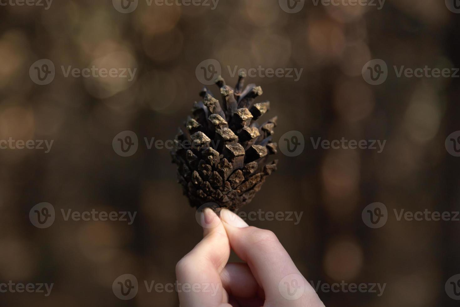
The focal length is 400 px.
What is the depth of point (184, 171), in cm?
17.5
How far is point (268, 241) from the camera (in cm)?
16.8
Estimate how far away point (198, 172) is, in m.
0.17
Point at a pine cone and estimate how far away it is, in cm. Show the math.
Location: (225, 147)
Opposite edges: (214, 208), (244, 72)
Size in pixels = sqrt((244 - 214)^2 + (208 - 72)^2) = 139 px
Actual size: about 6.0 cm
Depth = focal length * actual size / size in pixels = 400 * 6.0 / 139 = 17.3 cm
